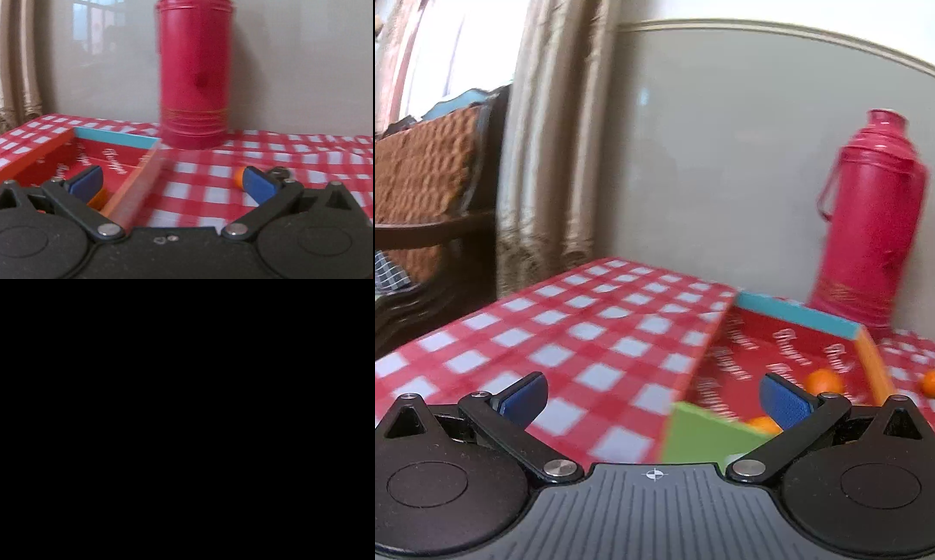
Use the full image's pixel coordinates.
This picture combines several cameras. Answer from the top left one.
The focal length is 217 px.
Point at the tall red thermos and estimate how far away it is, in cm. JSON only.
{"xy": [194, 59], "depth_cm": 35.9}
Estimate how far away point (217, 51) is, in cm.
36.5
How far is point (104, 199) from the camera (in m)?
0.252
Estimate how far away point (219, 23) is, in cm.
34.9
